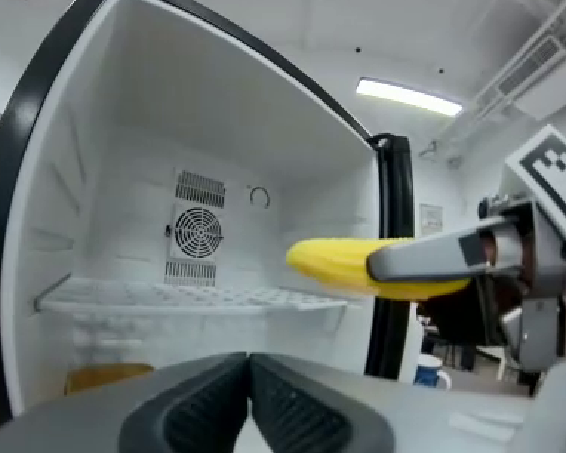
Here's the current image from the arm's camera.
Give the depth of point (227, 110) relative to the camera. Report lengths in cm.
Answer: Point (227, 110) sits about 26.4 cm away.
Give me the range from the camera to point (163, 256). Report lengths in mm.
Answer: Looks like 308 mm.
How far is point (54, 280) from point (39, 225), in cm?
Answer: I get 7.4 cm.
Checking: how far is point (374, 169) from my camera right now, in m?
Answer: Its depth is about 0.355 m.
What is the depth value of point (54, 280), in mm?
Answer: Roughly 123 mm.
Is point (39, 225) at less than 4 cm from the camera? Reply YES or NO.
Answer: NO
